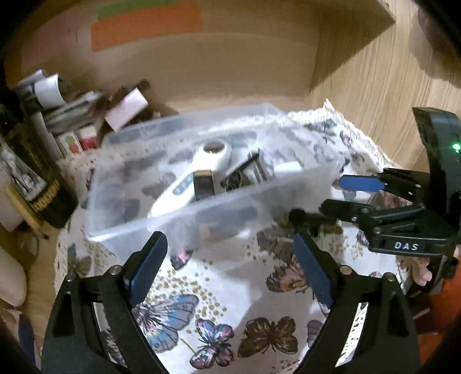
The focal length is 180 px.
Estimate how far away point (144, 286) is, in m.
0.07
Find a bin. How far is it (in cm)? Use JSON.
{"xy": [138, 201], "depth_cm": 20.4}
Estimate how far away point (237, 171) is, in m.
0.22
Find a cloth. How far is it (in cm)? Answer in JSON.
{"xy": [219, 282], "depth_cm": 14.8}
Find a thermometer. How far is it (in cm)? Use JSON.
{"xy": [211, 160], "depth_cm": 21.6}
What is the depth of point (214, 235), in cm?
16.4
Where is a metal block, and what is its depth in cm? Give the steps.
Position in the image: (204, 188)
Edge pixels: (193, 186), (213, 184)
Apparent size = sqrt((213 - 193)**2 + (186 - 184)**2) = 20 px
True size ~ 2.2 cm
Distance from the camera = focal length * true size / apparent size = 180 * 2.2 / 20 = 19.8 cm
